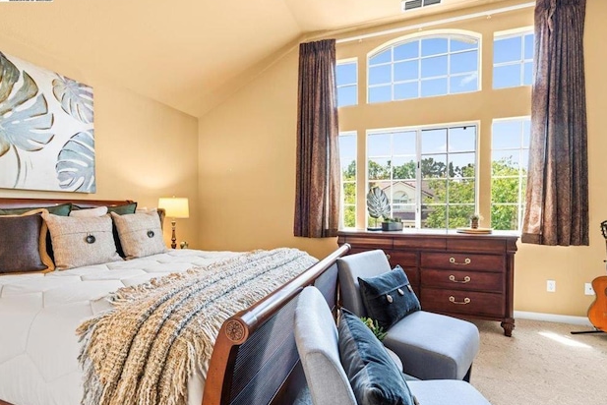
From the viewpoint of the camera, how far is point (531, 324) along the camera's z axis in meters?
2.92

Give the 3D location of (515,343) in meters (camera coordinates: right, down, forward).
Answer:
(1.79, 1.20, 2.55)

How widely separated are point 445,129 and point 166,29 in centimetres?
304

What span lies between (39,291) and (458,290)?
3083 millimetres

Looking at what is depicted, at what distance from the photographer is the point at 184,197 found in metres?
4.07

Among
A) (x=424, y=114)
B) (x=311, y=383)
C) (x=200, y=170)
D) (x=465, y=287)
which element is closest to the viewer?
(x=311, y=383)

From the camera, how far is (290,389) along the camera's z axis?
59.3 inches

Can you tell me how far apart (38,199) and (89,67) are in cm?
128

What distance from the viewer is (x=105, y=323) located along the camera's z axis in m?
1.16

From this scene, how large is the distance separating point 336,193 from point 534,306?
233 centimetres

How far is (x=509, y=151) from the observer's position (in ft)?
10.4

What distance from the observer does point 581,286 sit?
9.54 feet

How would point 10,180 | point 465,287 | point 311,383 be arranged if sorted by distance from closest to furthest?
point 311,383 < point 10,180 < point 465,287

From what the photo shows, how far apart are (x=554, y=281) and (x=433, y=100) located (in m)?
2.22

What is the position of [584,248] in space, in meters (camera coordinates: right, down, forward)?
(2.70, 0.44, 2.88)

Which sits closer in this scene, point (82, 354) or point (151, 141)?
point (82, 354)

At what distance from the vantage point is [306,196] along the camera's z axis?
3.66m

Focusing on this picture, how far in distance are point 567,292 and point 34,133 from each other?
498cm

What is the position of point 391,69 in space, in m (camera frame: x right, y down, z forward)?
(1.06, -1.61, 3.62)

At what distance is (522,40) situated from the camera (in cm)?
316

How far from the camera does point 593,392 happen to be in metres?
1.90

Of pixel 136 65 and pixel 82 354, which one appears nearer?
pixel 82 354

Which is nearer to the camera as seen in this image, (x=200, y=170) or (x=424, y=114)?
(x=424, y=114)
